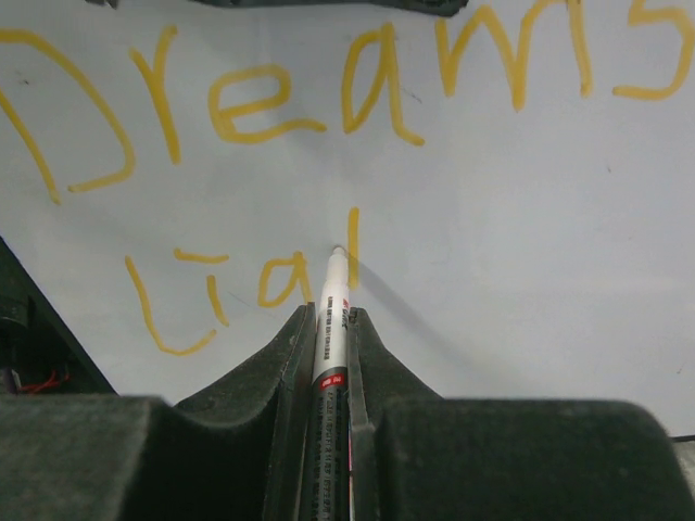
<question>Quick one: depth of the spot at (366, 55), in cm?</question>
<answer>14.9 cm</answer>
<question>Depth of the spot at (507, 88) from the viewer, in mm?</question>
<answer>156 mm</answer>
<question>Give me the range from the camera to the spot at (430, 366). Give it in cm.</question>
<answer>24.0 cm</answer>
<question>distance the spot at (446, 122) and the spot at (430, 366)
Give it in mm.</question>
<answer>128 mm</answer>
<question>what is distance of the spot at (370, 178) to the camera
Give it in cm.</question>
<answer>17.6 cm</answer>
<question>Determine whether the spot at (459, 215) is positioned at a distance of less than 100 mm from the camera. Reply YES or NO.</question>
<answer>NO</answer>
